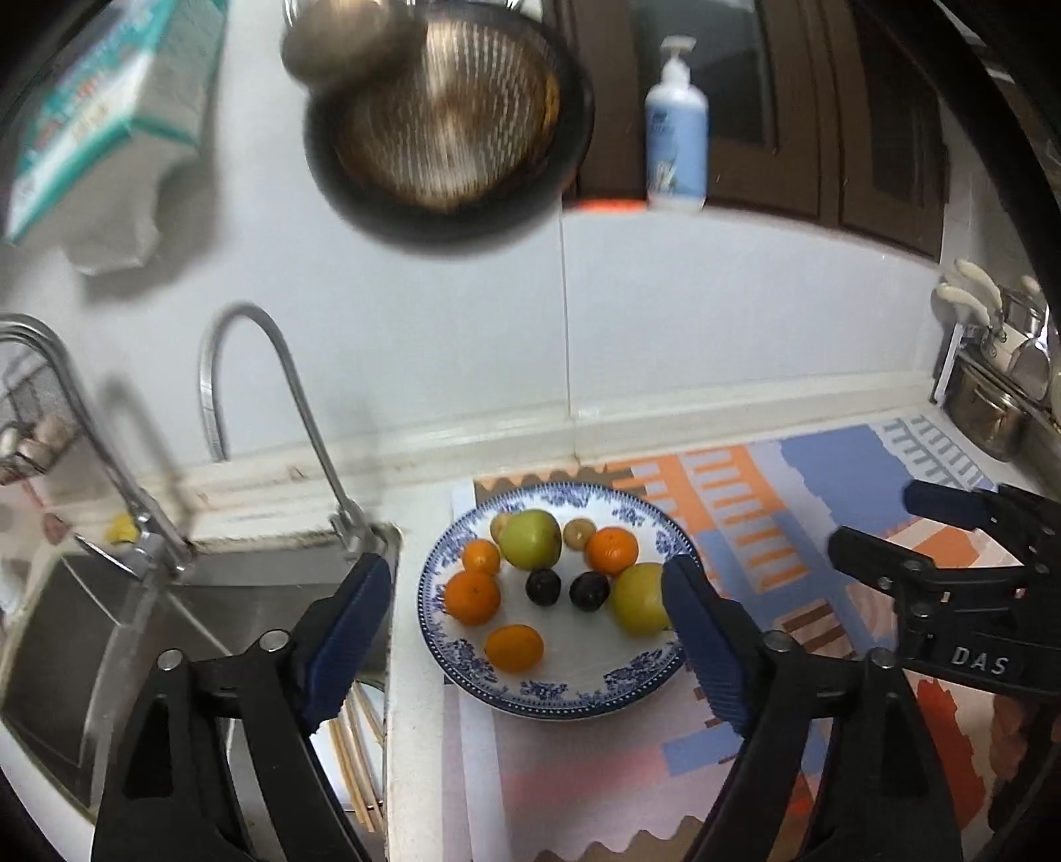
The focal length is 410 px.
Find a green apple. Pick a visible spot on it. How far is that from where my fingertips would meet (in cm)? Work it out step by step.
Where the fingertips would meet: pixel (524, 556), depth ≈ 13.1 cm
Green apple: pixel (529, 539), depth ≈ 29.0 cm
Ahead = object depth - fingertip depth = 29.0 - 13.1 = 15.9 cm
Right of the fingertips ≈ 0.3 cm
Down from the fingertips ≈ 2.9 cm
Distance = sqrt(ahead^2 + right^2 + down^2) = sqrt(15.9^2 + 0.3^2 + 2.9^2) = 16.2 cm
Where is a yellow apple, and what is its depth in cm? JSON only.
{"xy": [638, 599], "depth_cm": 24.1}
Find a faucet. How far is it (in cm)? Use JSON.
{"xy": [306, 416], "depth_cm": 27.1}
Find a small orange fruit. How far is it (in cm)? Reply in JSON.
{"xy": [514, 647], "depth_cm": 23.7}
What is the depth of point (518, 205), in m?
0.269
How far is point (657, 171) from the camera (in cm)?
29.7
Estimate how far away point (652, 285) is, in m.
0.344
